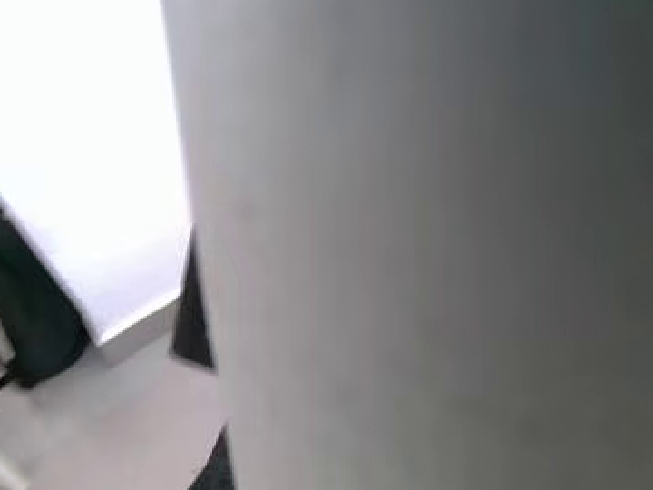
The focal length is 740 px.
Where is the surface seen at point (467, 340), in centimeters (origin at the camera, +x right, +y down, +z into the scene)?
(0.9, 0.6, 4.6)

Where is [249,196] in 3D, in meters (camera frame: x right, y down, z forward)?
(-0.005, -0.003, 0.053)

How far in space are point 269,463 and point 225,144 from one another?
26mm

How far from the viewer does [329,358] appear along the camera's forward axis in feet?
0.168

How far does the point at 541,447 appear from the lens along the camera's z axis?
0.047 meters

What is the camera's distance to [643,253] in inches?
1.64

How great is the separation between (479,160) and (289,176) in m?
0.013

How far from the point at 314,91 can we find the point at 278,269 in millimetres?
13

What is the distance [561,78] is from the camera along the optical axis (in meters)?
0.041

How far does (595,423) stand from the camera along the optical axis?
4.5 centimetres

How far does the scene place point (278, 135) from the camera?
49 millimetres

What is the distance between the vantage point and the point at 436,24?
42 mm

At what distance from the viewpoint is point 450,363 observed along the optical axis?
47 millimetres

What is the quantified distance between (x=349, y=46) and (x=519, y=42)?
0.033 ft

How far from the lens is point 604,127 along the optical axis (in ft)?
0.133

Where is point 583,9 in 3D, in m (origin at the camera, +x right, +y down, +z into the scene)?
(0.014, -0.013, 0.040)
